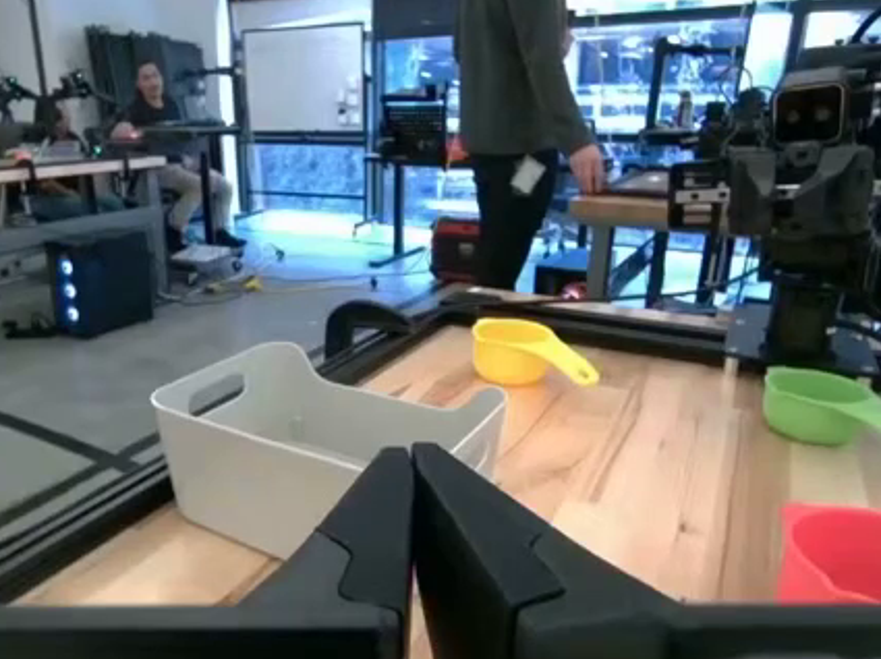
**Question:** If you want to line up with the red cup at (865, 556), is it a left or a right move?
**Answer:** right

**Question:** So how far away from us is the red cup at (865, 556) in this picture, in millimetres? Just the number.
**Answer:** 337

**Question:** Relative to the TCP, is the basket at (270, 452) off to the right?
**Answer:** no

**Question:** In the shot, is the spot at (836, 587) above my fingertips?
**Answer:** no

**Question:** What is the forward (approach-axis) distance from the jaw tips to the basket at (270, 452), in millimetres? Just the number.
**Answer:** 226

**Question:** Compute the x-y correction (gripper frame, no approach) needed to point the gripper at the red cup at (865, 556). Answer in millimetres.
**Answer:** right by 254; down by 155

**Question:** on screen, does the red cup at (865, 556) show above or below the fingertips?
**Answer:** below

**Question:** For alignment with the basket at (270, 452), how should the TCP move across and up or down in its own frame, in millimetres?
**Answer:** left by 51; down by 116

